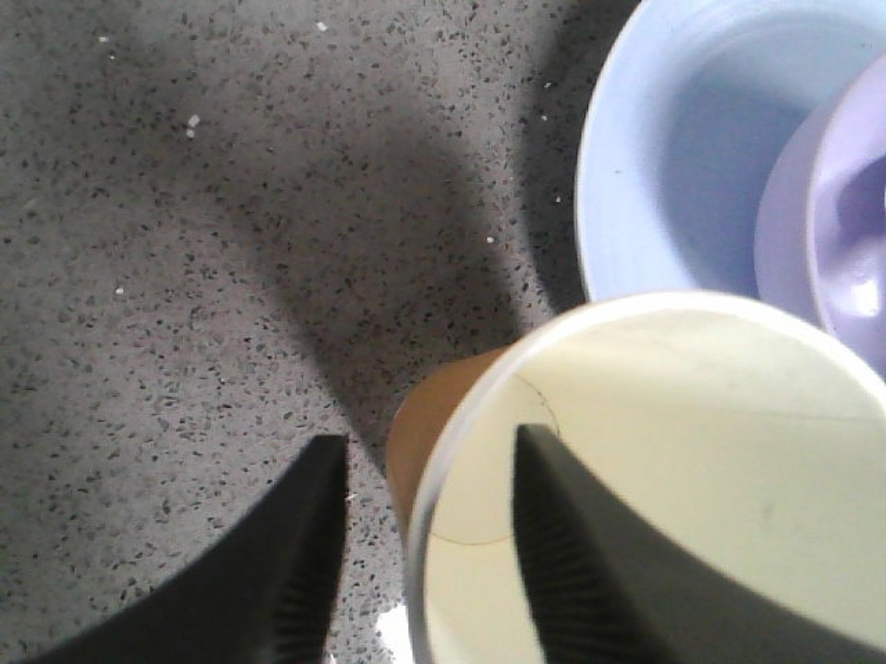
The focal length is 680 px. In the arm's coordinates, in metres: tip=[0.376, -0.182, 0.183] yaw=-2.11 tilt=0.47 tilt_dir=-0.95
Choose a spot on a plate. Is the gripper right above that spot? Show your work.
Plate: pixel (709, 83)
Where the gripper would land: (428, 473)
Offset right in the image ≈ 0.117 m
Offset up in the image ≈ 0.113 m
Image right, in the arm's axes = (cos(yaw), sin(yaw)) = (cos(-2.11), sin(-2.11)) = (-0.513, -0.858)
Image up, in the arm's axes = (-sin(yaw), cos(yaw)) = (0.858, -0.513)
Move = offset right · image right + offset up · image up = 0.117 · (-0.513, -0.858) + 0.113 · (0.858, -0.513) = (0.037, -0.158) m
Goal = tip + move = (0.376, -0.182) + (0.037, -0.158) = (0.413, -0.340) m
Length of the move = √(0.037² + (-0.158)²) = 0.162 m
Lined up (within 0.02 m)? 0.162 ≥ 0.02, so no
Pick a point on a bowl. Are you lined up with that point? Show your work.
Bowl: pixel (835, 282)
Where the gripper would land: (428, 473)
Offset right in the image ≈ 0.163 m
Offset up in the image ≈ 0.045 m
Image right, in the arm's axes = (cos(yaw), sin(yaw)) = (cos(-2.11), sin(-2.11)) = (-0.513, -0.858)
Image up, in the arm's axes = (-sin(yaw), cos(yaw)) = (0.858, -0.513)
Move = offset right · image right + offset up · image up = 0.163 · (-0.513, -0.858) + 0.045 · (0.858, -0.513) = (-0.045, -0.163) m
Goal = tip + move = (0.376, -0.182) + (-0.045, -0.163) = (0.331, -0.345) m
Length of the move = √((-0.045)² + (-0.163)²) = 0.169 m
Lined up (within 0.02 m)? 0.169 ≥ 0.02, so no
